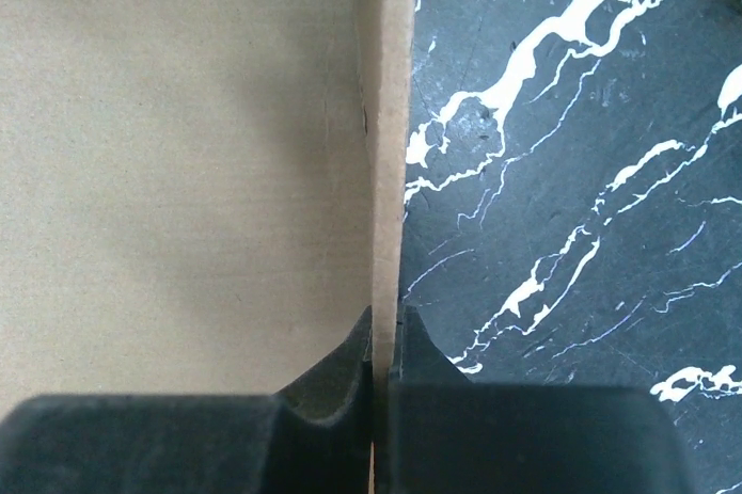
What is the separation between the fingertips and the cardboard at (167, 253) in centimetres? Digits only. 7.0
